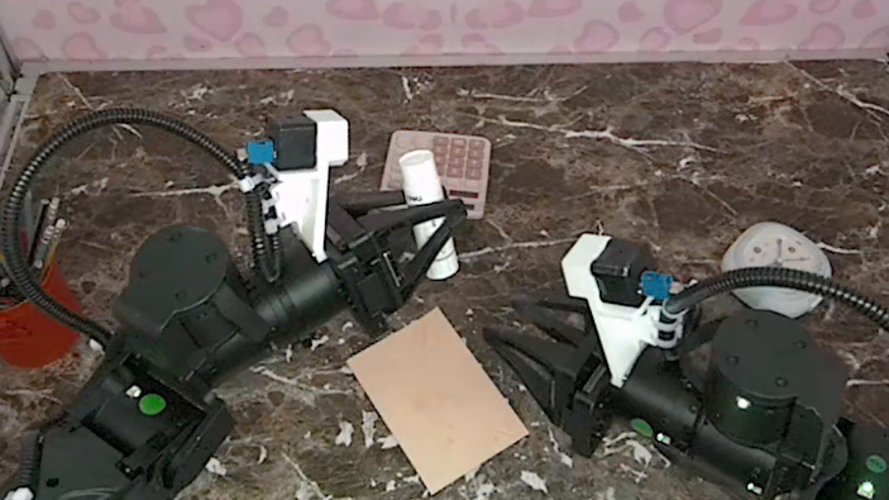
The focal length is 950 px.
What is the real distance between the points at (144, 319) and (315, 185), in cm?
13.6
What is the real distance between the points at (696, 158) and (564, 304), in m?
0.54
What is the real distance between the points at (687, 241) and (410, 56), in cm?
43.5
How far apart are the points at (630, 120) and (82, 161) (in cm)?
66.9
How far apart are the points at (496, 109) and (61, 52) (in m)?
0.58
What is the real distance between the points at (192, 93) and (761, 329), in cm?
84.3
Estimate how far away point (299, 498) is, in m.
0.88
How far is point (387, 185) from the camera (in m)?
1.08
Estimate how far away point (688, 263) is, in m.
1.04
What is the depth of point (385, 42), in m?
1.25
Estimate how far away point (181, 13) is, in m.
1.21
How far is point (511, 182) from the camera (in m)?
1.11
